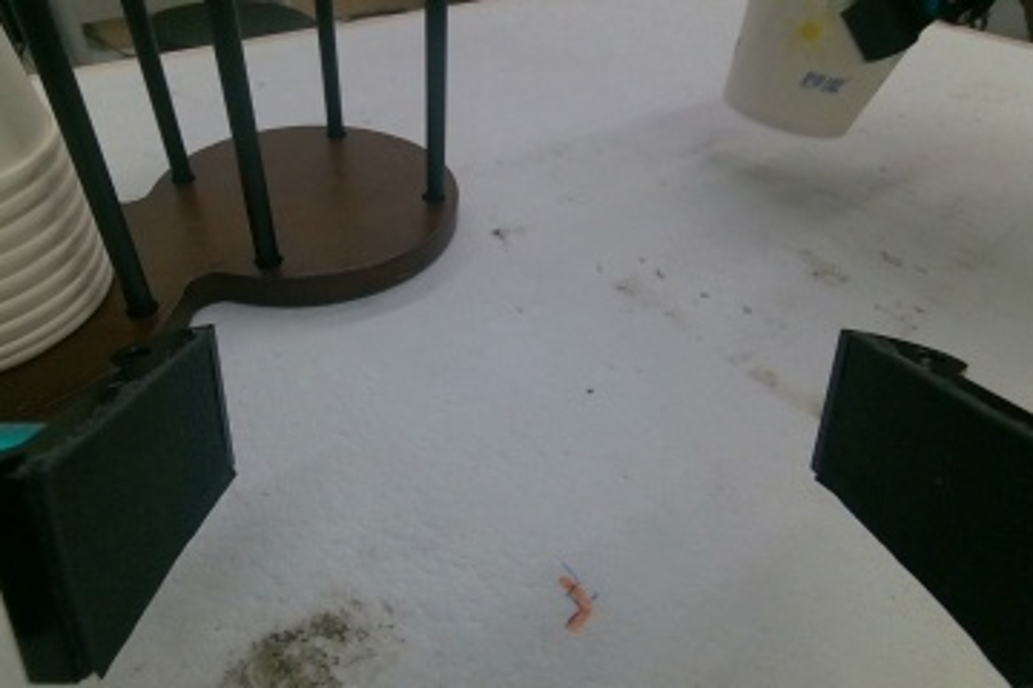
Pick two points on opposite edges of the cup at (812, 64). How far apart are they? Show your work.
True span ≈ 5.2 cm
Endpoints: (739, 46), (881, 81)
Apparent span = √((881 − 739)² + (81 − 46)²) = 146 px
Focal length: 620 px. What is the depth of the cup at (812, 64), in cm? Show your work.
Distance from the camera = focal length × true span ÷ apparent span = 620 × 5.2 ÷ 146 = 22.1 cm
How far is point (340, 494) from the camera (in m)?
0.139
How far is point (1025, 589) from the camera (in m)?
0.063
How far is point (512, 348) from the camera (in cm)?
17.9
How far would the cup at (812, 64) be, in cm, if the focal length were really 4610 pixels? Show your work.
Distance from the camera = focal length × true span ÷ apparent span = 4610 × 5.2 ÷ 146 = 164.2 cm
